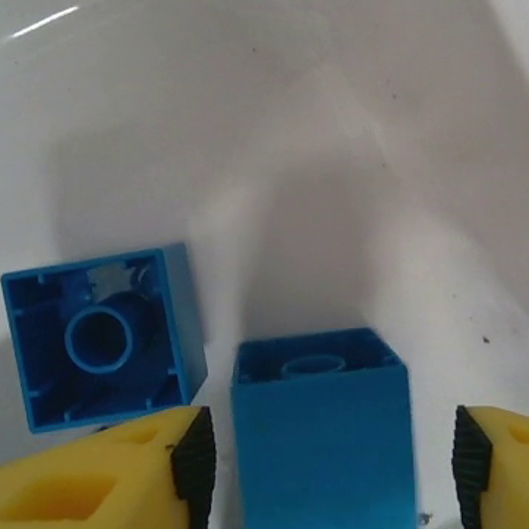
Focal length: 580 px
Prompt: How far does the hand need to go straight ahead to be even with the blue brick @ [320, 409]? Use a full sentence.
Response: For the fingertips to be even with the blue brick @ [320, 409], the arm must advance 0.8 cm.

